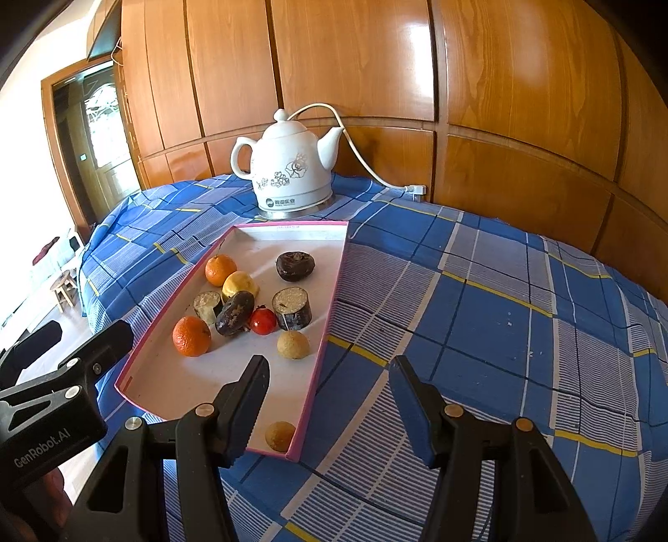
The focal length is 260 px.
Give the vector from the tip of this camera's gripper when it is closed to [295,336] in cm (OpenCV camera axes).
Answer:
(-2.9, 0.2, 8.4)

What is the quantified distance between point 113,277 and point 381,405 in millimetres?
515

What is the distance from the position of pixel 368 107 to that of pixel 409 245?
1.051 ft

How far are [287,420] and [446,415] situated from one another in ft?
0.466

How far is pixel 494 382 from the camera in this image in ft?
0.615

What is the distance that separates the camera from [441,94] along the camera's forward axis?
0.335 metres

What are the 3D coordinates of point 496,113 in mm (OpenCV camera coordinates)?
(295, -313, 296)

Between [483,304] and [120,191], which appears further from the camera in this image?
[120,191]

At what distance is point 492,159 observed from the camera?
35.9 cm

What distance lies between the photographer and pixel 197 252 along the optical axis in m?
0.389

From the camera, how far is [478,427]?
0.063m

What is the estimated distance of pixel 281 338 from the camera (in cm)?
21.5

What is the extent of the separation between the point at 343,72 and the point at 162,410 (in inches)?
24.73

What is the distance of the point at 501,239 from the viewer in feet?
1.152

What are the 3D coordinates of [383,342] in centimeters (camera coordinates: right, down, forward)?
(5.1, 4.8, 23.4)

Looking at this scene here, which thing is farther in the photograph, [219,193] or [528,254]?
[219,193]

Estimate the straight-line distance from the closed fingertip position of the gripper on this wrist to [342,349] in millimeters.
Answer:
103

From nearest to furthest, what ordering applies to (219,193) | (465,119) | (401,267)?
(401,267), (465,119), (219,193)

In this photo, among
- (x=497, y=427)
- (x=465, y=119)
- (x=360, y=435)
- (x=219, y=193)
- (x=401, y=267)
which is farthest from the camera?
(x=219, y=193)

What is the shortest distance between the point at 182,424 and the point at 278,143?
0.427 m

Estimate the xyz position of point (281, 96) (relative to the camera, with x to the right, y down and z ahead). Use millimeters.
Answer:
(-119, -492, 502)

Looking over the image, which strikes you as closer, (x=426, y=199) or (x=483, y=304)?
(x=483, y=304)

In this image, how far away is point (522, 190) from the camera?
35.5cm

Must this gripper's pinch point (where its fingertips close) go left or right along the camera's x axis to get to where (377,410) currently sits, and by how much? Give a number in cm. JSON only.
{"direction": "right", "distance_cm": 3.7}

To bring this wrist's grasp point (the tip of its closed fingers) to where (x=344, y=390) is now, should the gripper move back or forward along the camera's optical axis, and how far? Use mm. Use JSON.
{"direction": "forward", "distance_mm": 70}

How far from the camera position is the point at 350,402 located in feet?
0.623

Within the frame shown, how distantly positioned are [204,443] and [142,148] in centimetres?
158.1
